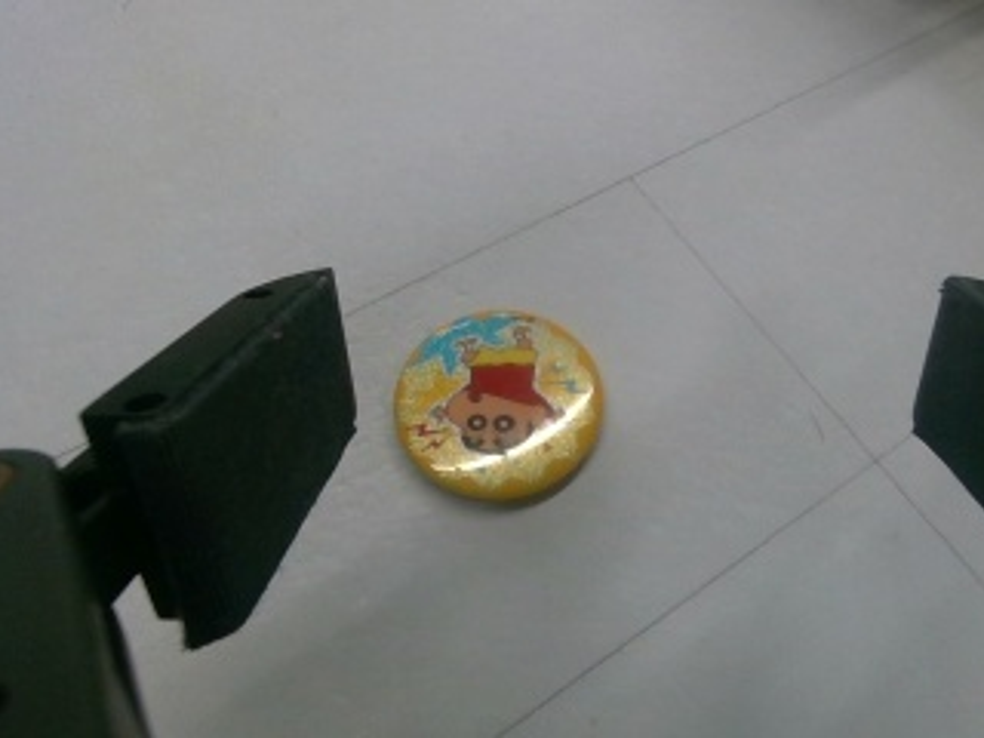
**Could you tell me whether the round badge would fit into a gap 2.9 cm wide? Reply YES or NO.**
NO

